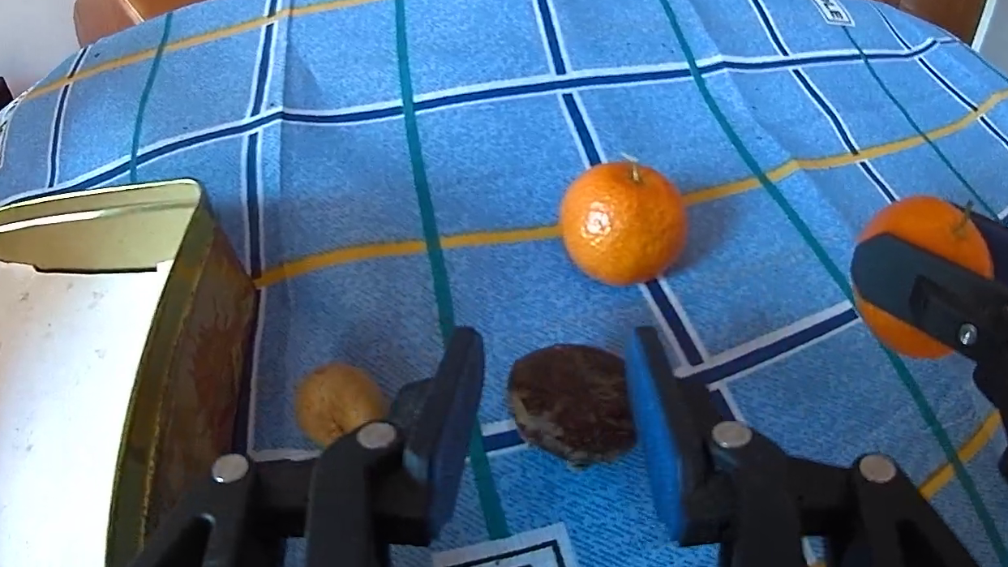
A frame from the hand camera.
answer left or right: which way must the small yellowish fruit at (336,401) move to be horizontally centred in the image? Right.
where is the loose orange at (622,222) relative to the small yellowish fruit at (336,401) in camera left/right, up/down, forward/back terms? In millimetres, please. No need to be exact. 83 mm right / 49 mm up / 42 mm forward.
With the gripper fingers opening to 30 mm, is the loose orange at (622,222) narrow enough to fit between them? No.
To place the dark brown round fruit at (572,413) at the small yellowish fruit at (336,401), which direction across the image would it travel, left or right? Left.
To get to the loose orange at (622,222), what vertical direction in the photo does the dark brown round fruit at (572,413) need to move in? Up.
